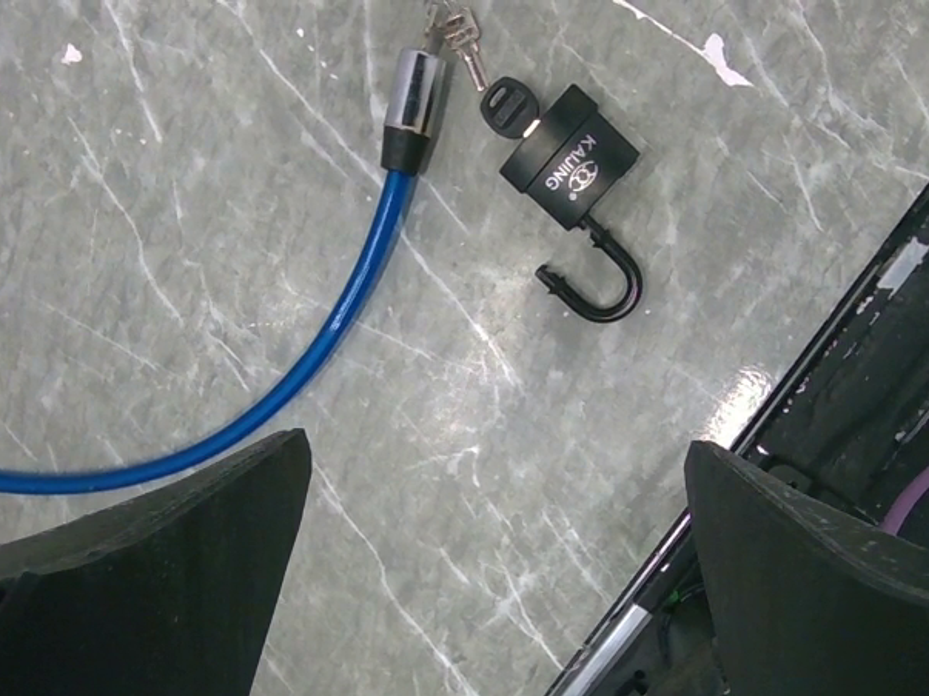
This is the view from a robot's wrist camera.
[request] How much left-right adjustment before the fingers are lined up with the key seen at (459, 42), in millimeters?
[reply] Maybe 30 mm left.
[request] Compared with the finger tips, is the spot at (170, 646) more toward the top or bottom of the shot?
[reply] The spot at (170, 646) is closer to the bottom edge than the finger tips.
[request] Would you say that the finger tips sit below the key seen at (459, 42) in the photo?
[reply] Yes.
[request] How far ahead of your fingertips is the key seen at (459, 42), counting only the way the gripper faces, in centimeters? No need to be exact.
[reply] 27 cm ahead.
